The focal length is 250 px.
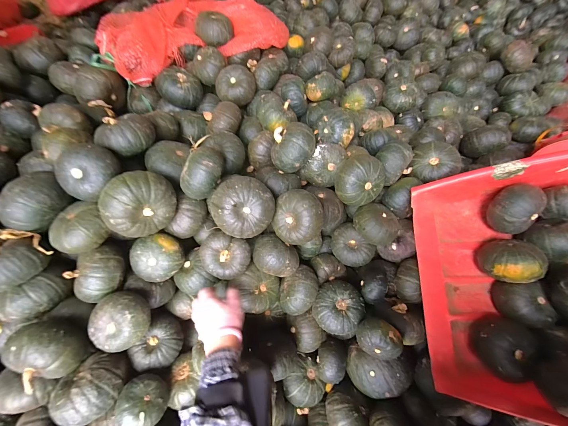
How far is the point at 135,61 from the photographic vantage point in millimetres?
636

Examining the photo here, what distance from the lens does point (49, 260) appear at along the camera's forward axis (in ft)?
1.516

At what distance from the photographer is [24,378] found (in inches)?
15.98

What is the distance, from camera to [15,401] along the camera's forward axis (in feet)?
1.392

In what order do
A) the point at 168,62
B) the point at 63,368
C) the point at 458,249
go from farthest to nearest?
the point at 168,62 → the point at 458,249 → the point at 63,368

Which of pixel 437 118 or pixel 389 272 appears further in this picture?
pixel 437 118

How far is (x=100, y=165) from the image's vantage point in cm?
44.8

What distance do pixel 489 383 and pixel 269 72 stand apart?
35.04 inches

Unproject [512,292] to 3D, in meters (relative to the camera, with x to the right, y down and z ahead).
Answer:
(0.450, 0.156, 0.495)

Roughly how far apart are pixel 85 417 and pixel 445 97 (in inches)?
47.51

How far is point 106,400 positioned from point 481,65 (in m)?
1.441

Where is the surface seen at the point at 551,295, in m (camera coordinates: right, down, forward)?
(0.500, 0.154, 0.470)

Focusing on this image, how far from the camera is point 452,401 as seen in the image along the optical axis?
0.489m

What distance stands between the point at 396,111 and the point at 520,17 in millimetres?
1279

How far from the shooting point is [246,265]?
1.684ft

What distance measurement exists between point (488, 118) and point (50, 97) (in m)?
1.478

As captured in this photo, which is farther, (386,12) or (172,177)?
(386,12)

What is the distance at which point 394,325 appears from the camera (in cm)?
51.0

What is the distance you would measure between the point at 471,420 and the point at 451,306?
0.242 m

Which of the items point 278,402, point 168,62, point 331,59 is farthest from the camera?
point 331,59

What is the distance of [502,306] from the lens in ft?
1.682

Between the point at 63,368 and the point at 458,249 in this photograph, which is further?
the point at 458,249

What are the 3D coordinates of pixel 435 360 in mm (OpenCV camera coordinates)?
(296, 290, 493)
